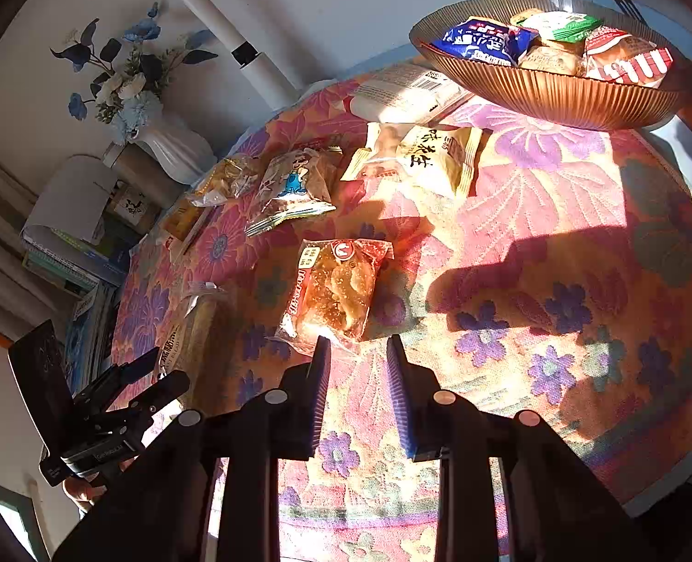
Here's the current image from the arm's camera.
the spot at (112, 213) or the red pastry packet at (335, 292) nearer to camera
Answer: red pastry packet at (335, 292)
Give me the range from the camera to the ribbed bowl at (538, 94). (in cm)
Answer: 10.5
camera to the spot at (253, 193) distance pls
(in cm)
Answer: 31.8
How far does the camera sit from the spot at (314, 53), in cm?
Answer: 36.9
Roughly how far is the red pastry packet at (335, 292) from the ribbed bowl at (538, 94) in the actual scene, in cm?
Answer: 16.8
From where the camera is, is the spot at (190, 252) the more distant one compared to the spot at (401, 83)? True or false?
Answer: True.
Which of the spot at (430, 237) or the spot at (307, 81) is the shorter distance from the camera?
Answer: spot at (430, 237)
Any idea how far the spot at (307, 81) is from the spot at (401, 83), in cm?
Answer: 27.3
